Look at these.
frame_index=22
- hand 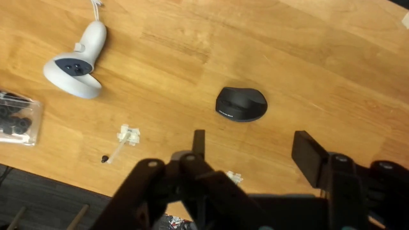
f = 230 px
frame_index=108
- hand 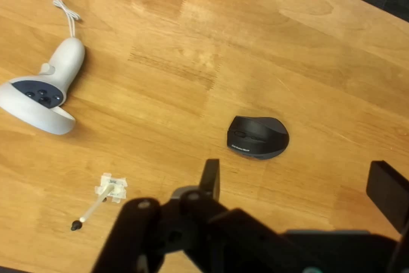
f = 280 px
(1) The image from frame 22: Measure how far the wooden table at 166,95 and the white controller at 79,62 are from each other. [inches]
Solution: 6.5 inches.
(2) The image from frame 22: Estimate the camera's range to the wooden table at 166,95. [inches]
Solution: 18.9 inches.
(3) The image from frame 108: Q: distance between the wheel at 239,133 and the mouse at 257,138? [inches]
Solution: 1.2 inches.
